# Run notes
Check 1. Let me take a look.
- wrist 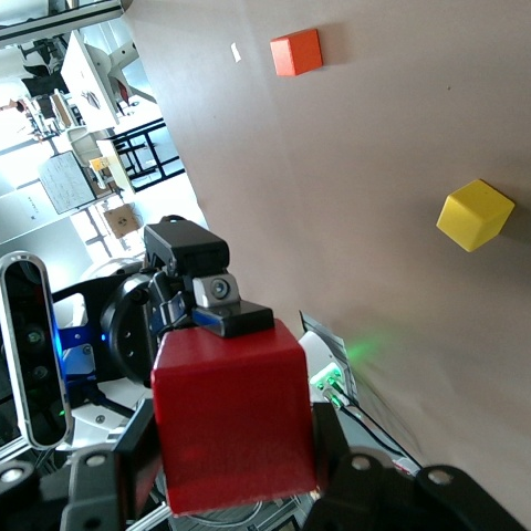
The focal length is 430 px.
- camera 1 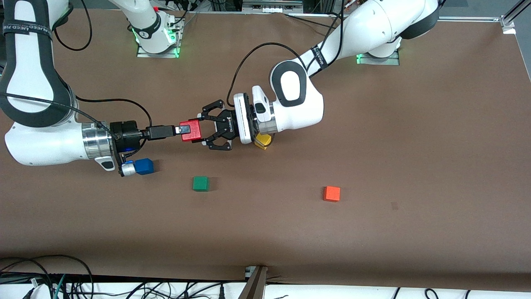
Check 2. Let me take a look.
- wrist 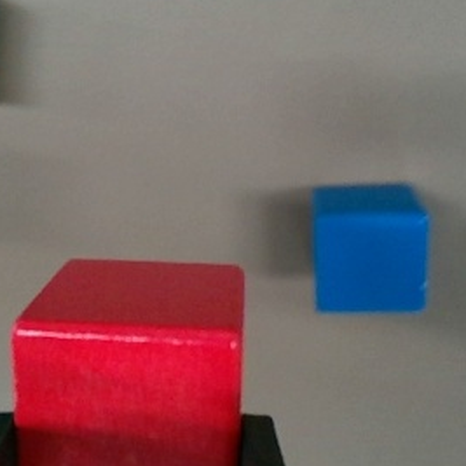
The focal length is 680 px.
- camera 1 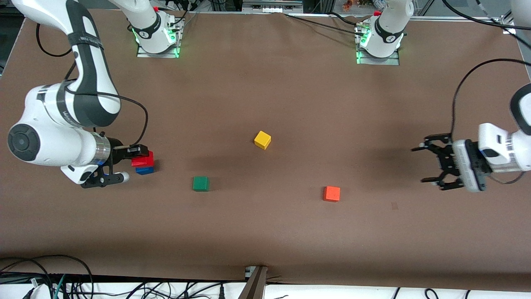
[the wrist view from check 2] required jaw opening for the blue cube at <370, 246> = 5cm
